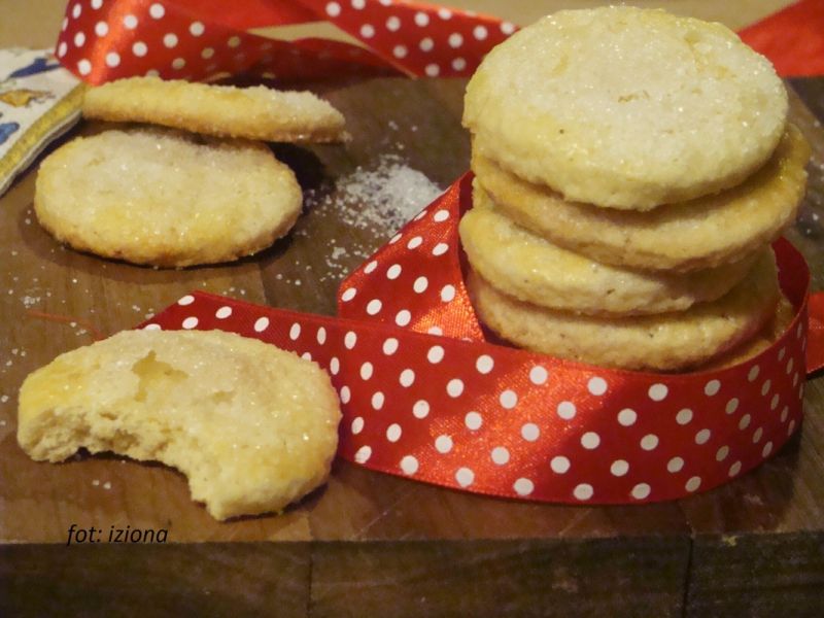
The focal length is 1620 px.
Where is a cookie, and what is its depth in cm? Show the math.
Location: (663, 225)
Edges: (512, 218), (796, 209)
Size in the image = √((796 − 512)² + (218 − 209)²) = 284 px
True size ≈ 5.1 cm
Depth = focal length × true size / size in the image = 1620 × 5.1 / 284 = 29.1 cm
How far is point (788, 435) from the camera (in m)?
0.321
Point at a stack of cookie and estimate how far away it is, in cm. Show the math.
Location: (630, 190)
Edges: (615, 7), (643, 369)
Size in the image = √((643 − 615)² + (369 − 7)²) = 363 px
True size ≈ 6.6 cm
Depth = focal length × true size / size in the image = 1620 × 6.6 / 363 = 29.5 cm
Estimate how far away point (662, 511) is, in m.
0.303
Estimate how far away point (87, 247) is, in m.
0.354
